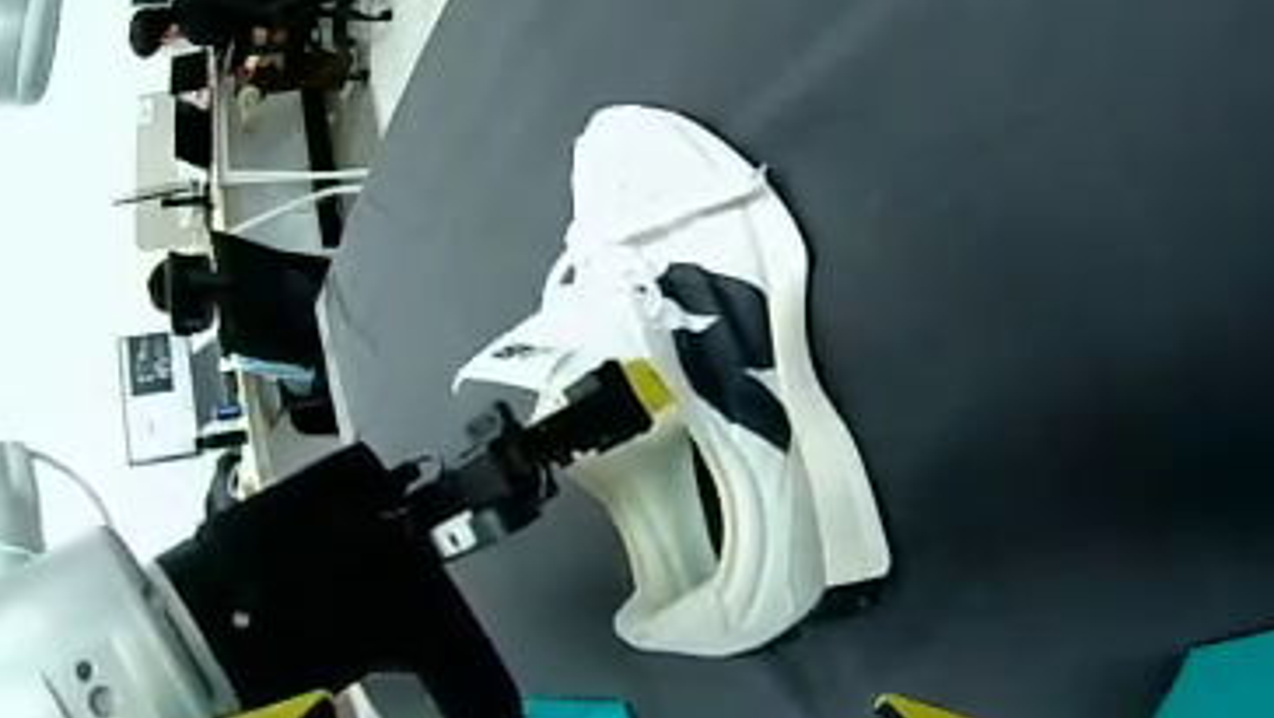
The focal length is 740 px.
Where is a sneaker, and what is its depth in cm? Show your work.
Position in the image: (677, 274)
Edges: (575, 219), (818, 604)
Apparent span = √((818 − 575)² + (604 − 219)²) = 455 px
True span ≈ 21.8 cm
Depth = focal length × true span / apparent span = 740 × 21.8 / 455 = 35.5 cm
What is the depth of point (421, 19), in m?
2.55
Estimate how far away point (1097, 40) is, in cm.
20.0
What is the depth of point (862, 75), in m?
0.29
